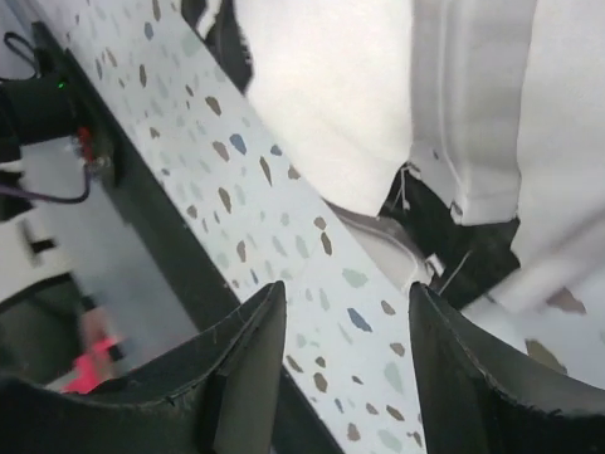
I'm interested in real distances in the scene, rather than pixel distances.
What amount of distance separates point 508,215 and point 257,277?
23.8cm

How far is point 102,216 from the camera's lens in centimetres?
65.8

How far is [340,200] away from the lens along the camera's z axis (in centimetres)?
22.4

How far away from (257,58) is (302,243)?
12.2 centimetres

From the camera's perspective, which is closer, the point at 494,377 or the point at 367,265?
the point at 494,377

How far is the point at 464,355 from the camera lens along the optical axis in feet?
0.284

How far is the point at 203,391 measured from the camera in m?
0.072

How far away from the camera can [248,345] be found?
0.320 feet

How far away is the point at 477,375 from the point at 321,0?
0.472 feet

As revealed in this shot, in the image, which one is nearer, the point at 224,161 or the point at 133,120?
the point at 224,161

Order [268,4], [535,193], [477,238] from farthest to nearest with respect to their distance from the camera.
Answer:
[268,4]
[477,238]
[535,193]

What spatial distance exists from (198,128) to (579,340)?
10.97 inches

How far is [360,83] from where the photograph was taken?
0.175m

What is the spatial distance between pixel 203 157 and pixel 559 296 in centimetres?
26.8

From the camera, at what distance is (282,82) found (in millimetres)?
204

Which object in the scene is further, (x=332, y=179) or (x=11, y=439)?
(x=332, y=179)

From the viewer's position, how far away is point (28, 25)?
596mm

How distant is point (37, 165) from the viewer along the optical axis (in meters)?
0.819

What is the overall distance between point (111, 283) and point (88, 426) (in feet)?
2.506

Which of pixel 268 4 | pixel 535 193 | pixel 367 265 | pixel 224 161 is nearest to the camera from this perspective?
pixel 535 193

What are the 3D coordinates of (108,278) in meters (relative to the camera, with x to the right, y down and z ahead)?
(-0.287, 0.077, 0.766)

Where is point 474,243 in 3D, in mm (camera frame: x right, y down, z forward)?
(62, 6, 172)

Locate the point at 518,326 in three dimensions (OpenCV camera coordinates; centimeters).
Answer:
(8.8, 4.0, 19.2)
